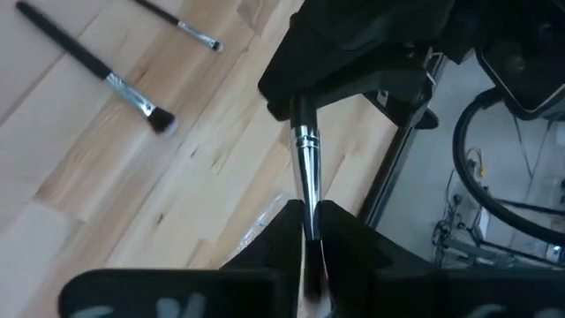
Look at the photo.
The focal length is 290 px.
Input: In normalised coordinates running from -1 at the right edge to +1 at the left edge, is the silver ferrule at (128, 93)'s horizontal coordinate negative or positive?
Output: Positive
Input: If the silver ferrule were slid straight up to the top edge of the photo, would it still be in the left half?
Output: Yes
